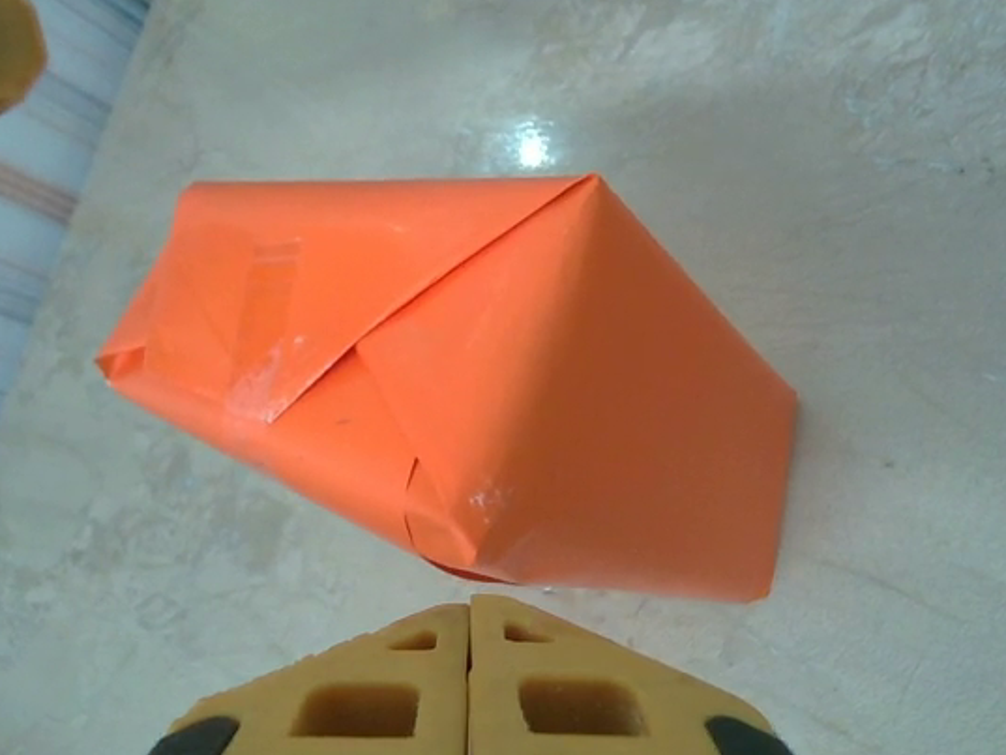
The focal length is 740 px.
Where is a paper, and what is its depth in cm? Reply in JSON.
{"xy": [437, 373], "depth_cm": 13.6}
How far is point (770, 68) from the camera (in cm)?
29.2
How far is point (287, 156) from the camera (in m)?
0.494
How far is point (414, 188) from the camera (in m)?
0.165
